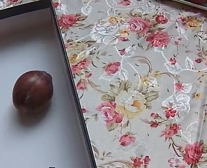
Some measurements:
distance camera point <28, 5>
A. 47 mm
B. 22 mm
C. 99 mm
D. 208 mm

D.

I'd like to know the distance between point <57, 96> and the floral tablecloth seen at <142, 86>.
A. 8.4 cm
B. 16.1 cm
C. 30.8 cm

A.

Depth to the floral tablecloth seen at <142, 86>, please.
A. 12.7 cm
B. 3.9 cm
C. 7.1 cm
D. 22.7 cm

D.

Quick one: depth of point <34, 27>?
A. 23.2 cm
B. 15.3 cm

A.

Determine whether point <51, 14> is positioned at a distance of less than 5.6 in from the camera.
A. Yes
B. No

B.

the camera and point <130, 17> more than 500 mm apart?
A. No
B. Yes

A.

